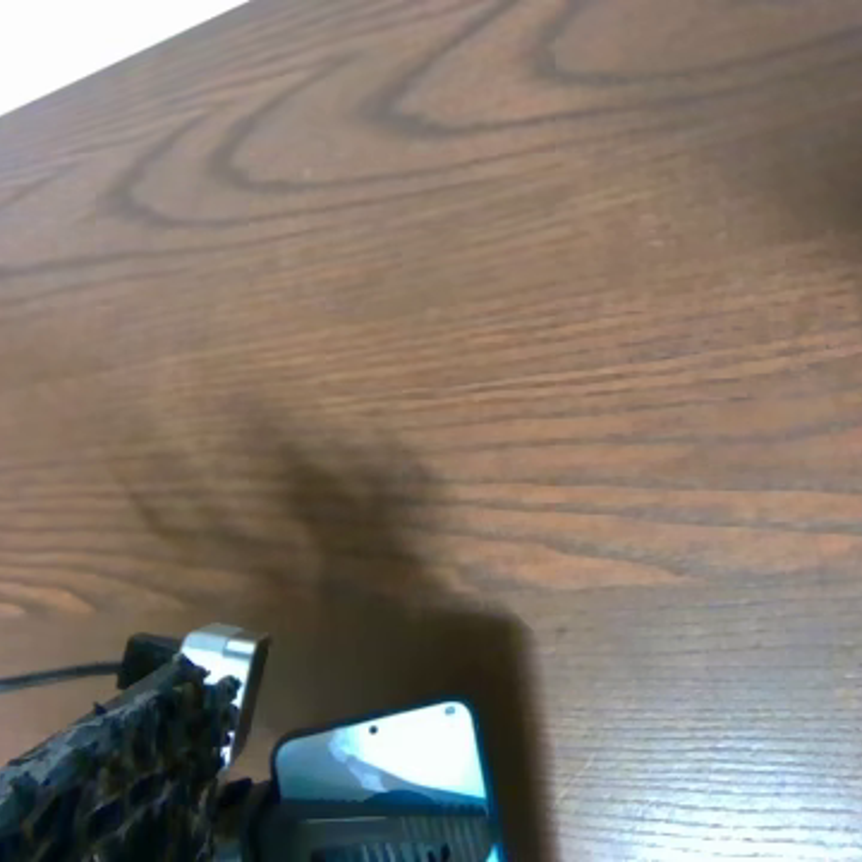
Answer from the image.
Which way to the phone at pixel <381, 781> from the tool tip, left or right? Left
From the fingertips, how far forward (along the gripper axis) is the phone at pixel <381, 781>? In centimeters, please. No need to be exact. 13 cm
For alignment with the phone at pixel <381, 781>, how much vertical motion in the tool frame does the gripper need? In centimeters, please. No need to be exact. Down 17 cm
